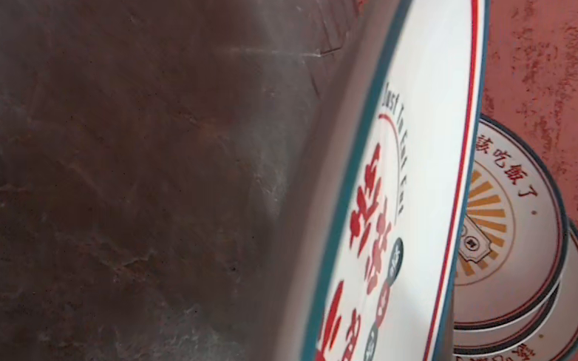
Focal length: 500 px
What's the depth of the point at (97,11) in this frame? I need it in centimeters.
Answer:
Approximately 17.9 cm
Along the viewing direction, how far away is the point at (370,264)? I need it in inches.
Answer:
Approximately 6.8 in
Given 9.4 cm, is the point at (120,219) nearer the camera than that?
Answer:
No
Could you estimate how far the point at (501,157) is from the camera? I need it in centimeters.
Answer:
Approximately 43.0 cm
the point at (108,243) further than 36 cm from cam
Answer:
No
